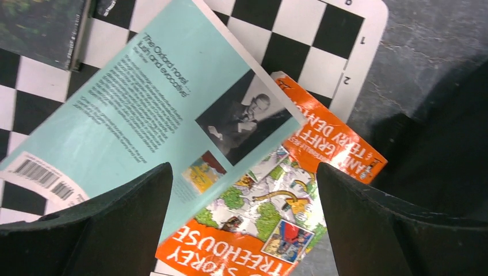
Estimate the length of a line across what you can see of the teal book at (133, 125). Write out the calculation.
Real size ≈ 12.5 cm
Edges: (91, 78), (205, 206)
Apparent size = √((205 - 91)² + (206 - 78)²) = 171 px
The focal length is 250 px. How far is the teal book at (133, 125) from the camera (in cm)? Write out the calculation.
Depth = focal length · real size / apparent size = 250 · 12.5 / 171 = 18.3 cm
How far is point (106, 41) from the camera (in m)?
0.20
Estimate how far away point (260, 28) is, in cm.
21.0
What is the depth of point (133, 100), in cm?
18.8
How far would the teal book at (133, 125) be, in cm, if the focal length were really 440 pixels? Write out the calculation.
Depth = focal length · real size / apparent size = 440 · 12.5 / 171 = 32.2 cm
